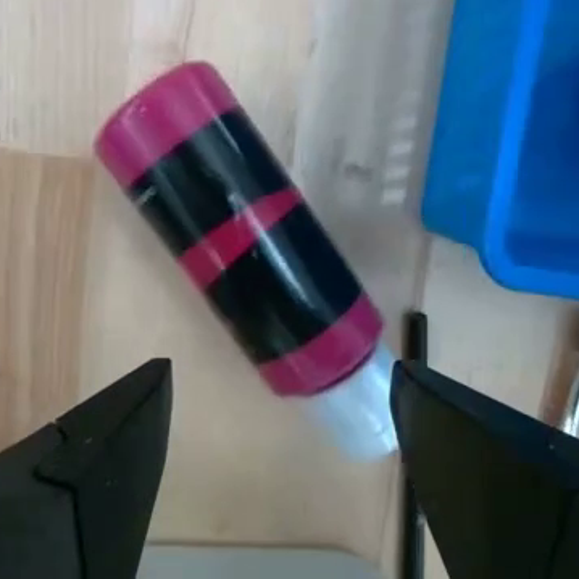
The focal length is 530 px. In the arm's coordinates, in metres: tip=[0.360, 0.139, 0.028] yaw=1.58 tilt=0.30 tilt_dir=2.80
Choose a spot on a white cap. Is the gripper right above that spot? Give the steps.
White cap: at (350, 407)
Going straight down, the gripper lands at: (277, 371)
Gap right in the image ≈ 0.019 m
Gap up in the image ≈ -0.010 m
Image right, in the arm's axes = (cos(yaw), sin(yaw)) = (cos(1.58), sin(1.58)) = (-0.009, 1.000)
Image up, in the arm's axes = (-sin(yaw), cos(yaw)) = (-1.000, -0.009)
Move = gap right × image right + gap up × image up = 0.019 × (-0.009, 1.000) + (-0.010) × (-1.000, -0.009) = (0.010, 0.019) m
Goal = tip + move = (0.360, 0.139) + (0.010, 0.019) = (0.370, 0.158) m
Distance to move = √(0.010² + 0.019²) = 0.021 m
Lined up (within 0.02 m)? 0.021 ≥ 0.02, so no
